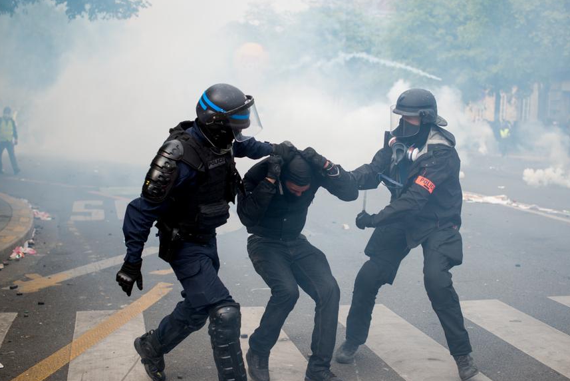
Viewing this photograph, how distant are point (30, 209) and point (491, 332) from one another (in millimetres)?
8021

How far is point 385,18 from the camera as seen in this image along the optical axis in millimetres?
40774

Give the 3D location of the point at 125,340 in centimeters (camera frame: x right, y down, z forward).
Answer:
(-116, 109, 546)

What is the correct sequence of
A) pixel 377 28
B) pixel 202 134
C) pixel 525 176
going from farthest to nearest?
pixel 377 28, pixel 525 176, pixel 202 134

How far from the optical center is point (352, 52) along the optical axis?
38064 millimetres

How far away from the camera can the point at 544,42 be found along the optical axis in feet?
89.3

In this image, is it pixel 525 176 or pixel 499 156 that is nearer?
pixel 525 176

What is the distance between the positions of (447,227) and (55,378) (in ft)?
8.98

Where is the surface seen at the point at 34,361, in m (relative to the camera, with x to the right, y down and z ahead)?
(-1.66, 1.13, 4.98)

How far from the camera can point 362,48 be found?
37591 mm

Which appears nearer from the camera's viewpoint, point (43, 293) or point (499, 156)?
point (43, 293)

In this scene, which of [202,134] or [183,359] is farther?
[183,359]

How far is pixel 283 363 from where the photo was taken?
5092 mm

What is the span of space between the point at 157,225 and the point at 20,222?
21.1ft

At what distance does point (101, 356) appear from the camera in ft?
16.7

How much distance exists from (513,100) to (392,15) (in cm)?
1333

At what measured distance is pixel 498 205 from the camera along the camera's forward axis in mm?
13990

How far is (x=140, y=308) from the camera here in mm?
6383

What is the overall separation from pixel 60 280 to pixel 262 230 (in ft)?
10.7

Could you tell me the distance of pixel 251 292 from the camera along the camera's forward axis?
7030 millimetres

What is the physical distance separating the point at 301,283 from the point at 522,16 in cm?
2554

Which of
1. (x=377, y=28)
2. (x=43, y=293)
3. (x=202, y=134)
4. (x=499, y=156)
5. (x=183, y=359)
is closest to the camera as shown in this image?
(x=202, y=134)

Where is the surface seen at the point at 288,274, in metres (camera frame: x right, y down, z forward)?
(0.02, 0.54, 4.85)
